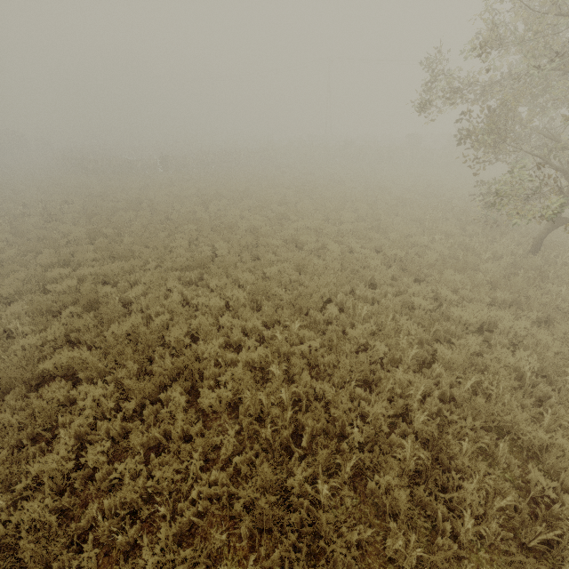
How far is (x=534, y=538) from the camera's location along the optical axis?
360 cm

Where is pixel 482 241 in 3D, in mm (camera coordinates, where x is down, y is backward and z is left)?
(-1672, -11031, -7670)

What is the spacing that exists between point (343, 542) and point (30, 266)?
1283cm

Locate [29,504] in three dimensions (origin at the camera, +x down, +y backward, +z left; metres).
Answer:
(2.80, -3.62, 3.24)

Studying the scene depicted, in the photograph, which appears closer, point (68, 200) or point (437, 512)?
point (437, 512)

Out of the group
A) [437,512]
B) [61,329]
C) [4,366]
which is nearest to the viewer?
[437,512]

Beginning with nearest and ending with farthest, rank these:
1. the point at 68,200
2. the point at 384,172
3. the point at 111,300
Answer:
1. the point at 111,300
2. the point at 68,200
3. the point at 384,172

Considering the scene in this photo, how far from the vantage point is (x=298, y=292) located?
8.67 metres

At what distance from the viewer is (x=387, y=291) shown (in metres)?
8.52

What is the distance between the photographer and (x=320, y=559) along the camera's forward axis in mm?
3637

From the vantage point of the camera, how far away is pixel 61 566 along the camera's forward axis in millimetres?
3490

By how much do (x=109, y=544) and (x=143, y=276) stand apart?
291 inches

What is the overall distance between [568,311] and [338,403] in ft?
22.4

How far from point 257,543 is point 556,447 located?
4583 mm

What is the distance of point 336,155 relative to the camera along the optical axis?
31.6m

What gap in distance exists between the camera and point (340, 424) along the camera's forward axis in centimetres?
479

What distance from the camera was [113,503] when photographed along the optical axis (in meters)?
3.96

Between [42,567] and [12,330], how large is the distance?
631 cm

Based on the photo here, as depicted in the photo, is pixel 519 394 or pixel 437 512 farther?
pixel 519 394

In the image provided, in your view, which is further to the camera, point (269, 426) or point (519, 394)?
point (519, 394)

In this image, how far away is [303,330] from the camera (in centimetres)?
683

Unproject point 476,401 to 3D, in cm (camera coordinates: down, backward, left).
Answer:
(200, -486, -328)

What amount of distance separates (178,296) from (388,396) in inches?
244
